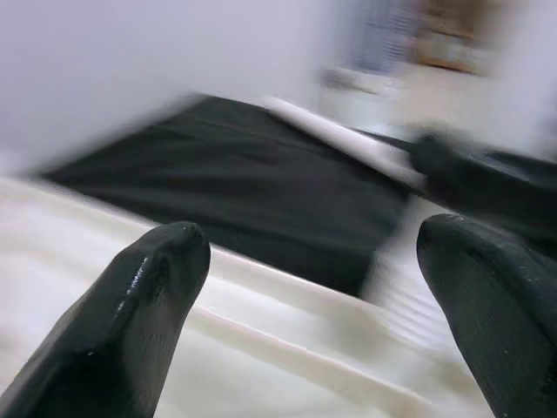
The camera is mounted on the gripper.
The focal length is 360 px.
Question: Need depth of the spot at pixel column 185, row 259 from the camera. In inches, please. Just the number.
Answer: 3.4

Question: Estimate how far from the lens the spot at pixel column 429, row 260 is. In inches, please. Just the number.
Answer: 3.7

Question: distance camera the spot at pixel column 457, row 257
In inches, please. Just the number.
Answer: 3.2

Question: What's the distance to the spot at pixel column 183, row 246 from the camera position (inches)? Just the number.
Answer: 3.3

Question: what is distance of the spot at pixel column 474, row 227 to the camera
In inches, please. Just the number.
Answer: 3.2

Question: Camera distance of the spot at pixel column 289, row 27 (inches)? Just the number.
Answer: 31.2

Question: From the camera, how far is the spot at pixel column 97, row 296 (inches)? Just the number.
Answer: 2.4

Question: How long would a straight line from the spot at pixel column 457, row 257 to the spot at pixel column 429, row 260 be (inches)? Just the number.
Answer: 0.5

